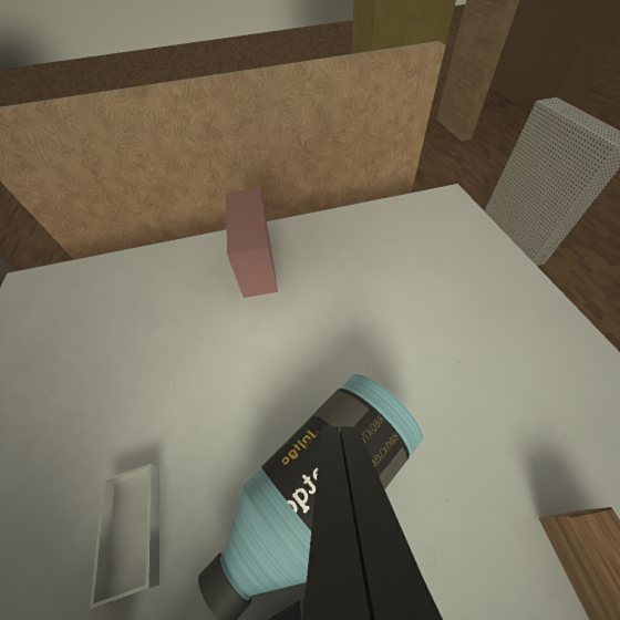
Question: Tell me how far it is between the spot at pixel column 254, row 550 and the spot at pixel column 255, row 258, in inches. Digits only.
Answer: 8.7

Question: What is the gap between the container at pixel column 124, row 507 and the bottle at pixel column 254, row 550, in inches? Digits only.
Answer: 1.6

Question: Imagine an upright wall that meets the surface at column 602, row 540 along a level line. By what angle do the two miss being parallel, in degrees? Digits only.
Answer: 90

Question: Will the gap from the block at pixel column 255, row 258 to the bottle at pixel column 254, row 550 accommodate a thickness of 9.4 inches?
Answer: no

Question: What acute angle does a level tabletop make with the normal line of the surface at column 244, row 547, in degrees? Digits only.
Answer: 55

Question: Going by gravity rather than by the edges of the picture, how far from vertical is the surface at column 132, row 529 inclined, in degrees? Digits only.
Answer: 90

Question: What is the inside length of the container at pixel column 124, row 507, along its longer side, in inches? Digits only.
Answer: 2.7

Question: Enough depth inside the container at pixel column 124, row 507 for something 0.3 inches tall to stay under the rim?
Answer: yes

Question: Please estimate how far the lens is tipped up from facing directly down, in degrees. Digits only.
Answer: 36

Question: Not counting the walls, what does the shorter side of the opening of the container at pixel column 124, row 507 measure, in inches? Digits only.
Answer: 1.2

